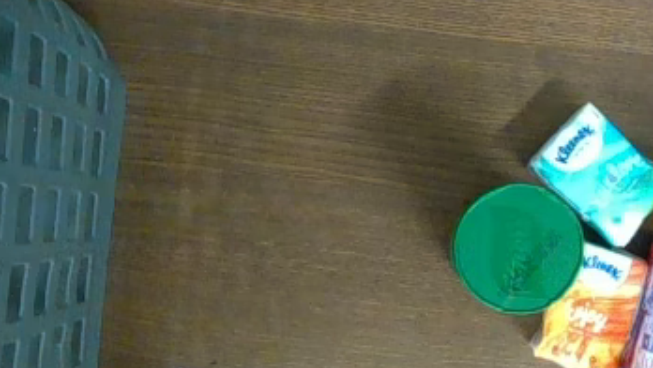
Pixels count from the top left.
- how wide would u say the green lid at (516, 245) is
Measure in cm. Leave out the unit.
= 6.4
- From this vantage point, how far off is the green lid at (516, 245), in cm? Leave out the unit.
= 31.0
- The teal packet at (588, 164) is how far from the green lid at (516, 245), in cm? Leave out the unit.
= 8.4
